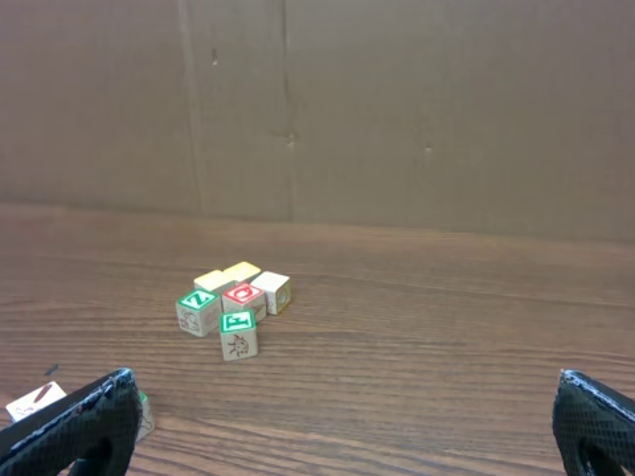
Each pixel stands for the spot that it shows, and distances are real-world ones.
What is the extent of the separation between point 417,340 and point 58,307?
37.3 centimetres

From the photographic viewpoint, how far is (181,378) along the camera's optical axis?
36.3 centimetres

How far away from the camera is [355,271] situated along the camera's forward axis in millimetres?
521

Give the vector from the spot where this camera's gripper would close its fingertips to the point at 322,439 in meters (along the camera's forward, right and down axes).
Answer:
(0.209, -0.002, 0.108)

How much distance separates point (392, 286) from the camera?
48.7cm

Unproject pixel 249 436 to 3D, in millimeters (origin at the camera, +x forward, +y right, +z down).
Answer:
(308, -48, 141)

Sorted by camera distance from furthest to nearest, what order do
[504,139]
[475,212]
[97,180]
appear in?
[97,180], [475,212], [504,139]

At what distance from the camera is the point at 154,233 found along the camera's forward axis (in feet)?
2.096

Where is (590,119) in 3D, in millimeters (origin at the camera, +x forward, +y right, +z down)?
(526, 351, -152)

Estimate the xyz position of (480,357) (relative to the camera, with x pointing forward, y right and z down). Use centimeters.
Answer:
(37.4, 14.6, 10.7)

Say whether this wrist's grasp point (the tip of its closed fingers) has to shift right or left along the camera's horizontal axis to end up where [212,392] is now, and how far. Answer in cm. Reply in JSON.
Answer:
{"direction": "left", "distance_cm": 8.9}

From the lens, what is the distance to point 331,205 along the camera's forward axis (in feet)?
2.127

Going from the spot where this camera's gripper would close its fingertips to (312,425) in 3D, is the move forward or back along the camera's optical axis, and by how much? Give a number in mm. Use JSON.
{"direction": "forward", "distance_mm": 220}

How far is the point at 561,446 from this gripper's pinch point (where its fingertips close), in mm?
48

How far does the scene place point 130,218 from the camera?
27.12 inches

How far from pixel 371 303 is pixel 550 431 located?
8.10 inches

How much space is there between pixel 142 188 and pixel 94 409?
2.220ft

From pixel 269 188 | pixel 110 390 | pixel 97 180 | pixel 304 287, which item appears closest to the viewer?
pixel 110 390

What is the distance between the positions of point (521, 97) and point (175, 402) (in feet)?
1.714

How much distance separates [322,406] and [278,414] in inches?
1.32

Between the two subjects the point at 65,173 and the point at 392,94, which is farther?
the point at 65,173

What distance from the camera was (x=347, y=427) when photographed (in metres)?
0.313

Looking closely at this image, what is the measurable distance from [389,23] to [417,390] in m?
0.441

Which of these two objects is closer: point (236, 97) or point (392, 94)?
point (392, 94)

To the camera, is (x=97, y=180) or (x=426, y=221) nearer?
(x=426, y=221)

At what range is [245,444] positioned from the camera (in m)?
0.302

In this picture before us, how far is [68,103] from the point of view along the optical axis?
0.671 metres
